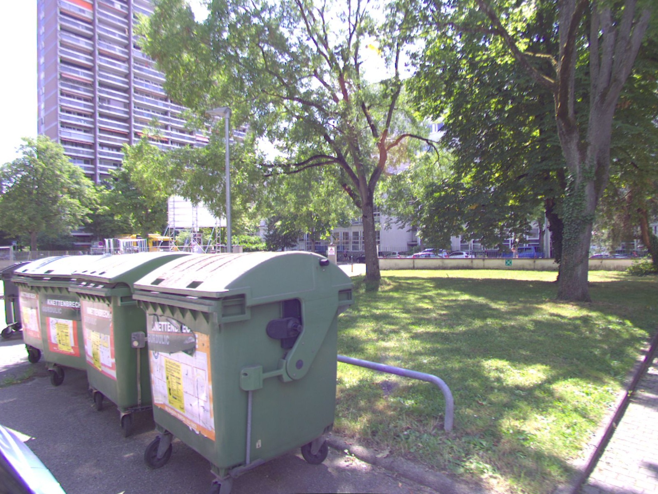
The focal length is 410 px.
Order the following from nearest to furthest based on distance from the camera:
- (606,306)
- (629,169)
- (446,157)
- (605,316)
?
(605,316) → (606,306) → (629,169) → (446,157)

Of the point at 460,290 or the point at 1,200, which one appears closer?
the point at 460,290

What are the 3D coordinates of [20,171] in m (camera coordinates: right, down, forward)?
(-29.94, -7.15, 40.95)

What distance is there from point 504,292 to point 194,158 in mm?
10393

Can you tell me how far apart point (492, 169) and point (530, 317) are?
368 inches

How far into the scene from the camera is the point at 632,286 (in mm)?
14020

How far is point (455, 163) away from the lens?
18.7 metres

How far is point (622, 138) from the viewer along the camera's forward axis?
451 inches

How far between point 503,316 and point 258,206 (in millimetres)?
13162

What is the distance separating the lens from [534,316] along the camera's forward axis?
7.50 m

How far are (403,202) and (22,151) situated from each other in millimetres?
39709

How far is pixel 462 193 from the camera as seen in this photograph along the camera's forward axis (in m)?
17.9

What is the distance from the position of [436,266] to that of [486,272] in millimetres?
3792

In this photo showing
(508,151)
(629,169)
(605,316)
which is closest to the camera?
(605,316)

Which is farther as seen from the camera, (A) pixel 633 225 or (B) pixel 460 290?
(A) pixel 633 225

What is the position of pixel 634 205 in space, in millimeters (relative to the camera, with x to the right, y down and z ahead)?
(12857, -1702, 16828)

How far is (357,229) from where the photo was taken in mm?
58463

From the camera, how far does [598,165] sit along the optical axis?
28.9 feet

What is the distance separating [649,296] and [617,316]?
4.88 m

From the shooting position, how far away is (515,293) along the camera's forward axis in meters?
11.3

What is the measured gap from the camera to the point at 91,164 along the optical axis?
256ft

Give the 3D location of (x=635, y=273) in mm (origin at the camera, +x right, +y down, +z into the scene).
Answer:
(15807, 1316, 20597)

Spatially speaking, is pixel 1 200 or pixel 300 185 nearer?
pixel 300 185
